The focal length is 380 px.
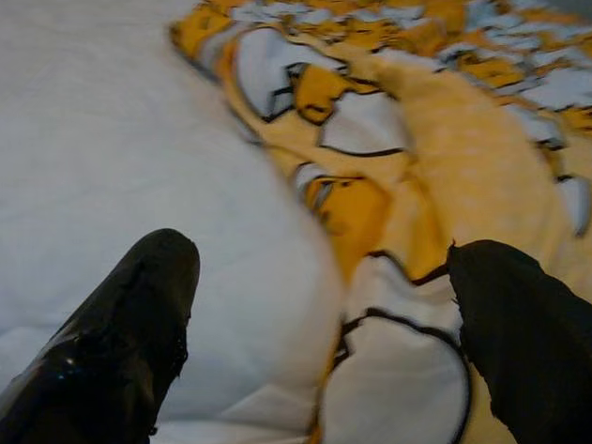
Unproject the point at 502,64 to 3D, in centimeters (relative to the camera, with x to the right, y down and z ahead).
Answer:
(34.4, -26.2, 62.8)

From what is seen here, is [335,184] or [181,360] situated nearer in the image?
[181,360]

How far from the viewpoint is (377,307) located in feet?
0.713

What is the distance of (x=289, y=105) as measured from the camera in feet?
1.356

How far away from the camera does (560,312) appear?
66mm

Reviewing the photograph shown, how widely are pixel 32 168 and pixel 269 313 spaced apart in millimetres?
281

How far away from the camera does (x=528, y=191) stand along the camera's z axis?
26.1 cm

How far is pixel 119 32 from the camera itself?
25.71 inches

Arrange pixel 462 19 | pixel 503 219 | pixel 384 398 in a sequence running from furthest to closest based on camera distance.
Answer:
pixel 462 19, pixel 503 219, pixel 384 398

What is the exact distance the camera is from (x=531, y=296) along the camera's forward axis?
71mm

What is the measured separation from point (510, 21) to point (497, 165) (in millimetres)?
773

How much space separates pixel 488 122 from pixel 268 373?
256 millimetres

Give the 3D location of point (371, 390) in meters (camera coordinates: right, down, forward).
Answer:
(0.040, 0.089, 0.203)

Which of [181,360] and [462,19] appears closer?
[181,360]

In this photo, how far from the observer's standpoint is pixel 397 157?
1.110ft

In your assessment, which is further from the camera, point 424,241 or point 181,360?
point 424,241

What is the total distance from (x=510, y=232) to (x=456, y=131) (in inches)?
4.14

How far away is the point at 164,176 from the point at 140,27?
451 mm

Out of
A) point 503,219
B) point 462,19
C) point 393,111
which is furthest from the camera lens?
point 462,19

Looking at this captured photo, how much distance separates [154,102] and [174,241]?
1.426 feet

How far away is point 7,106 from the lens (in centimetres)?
45.2

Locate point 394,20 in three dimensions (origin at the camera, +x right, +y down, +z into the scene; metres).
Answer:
(0.203, -0.413, 0.775)

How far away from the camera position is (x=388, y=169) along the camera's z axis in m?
0.328
